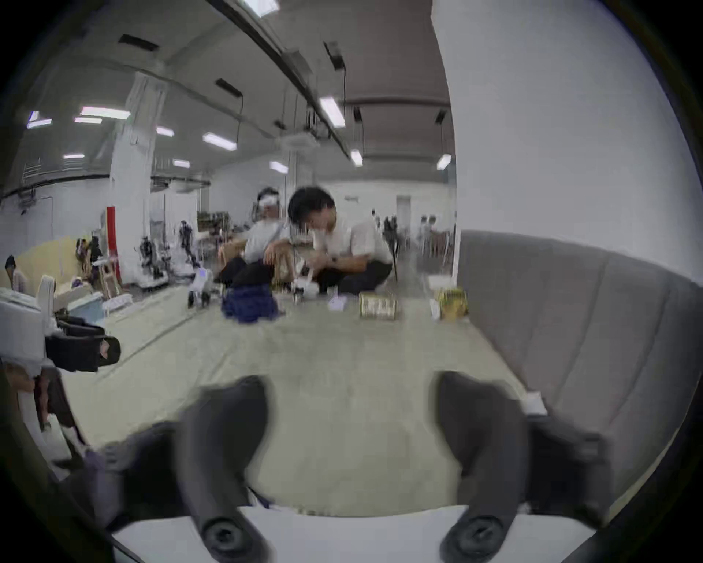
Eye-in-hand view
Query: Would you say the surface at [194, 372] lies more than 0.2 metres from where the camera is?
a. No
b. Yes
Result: b.
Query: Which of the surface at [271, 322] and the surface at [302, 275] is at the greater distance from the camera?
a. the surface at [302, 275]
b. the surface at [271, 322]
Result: a.
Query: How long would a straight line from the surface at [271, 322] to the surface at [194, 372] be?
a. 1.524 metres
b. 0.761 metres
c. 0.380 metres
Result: c.
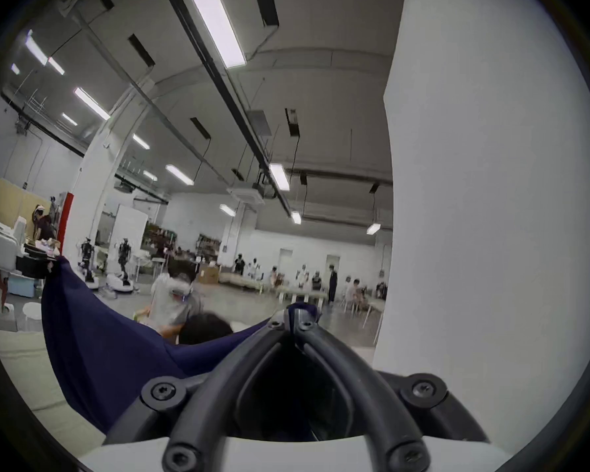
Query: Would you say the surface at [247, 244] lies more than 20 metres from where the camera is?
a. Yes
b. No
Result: b.
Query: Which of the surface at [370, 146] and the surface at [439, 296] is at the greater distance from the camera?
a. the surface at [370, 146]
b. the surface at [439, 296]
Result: a.
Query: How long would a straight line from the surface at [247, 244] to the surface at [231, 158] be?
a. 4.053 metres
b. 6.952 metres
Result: a.
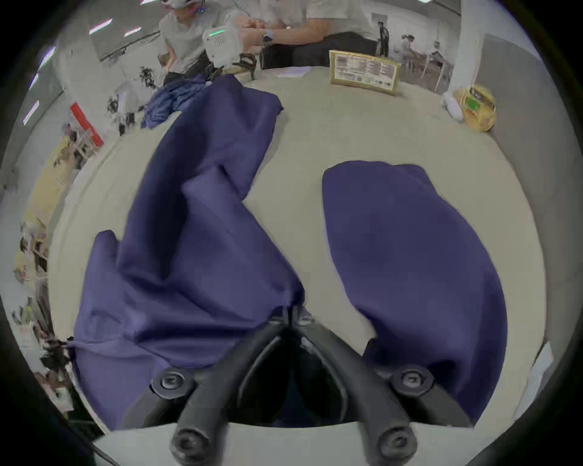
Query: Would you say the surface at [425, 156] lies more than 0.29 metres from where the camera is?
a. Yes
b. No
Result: b.
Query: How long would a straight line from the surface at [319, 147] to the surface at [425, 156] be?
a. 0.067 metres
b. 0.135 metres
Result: b.
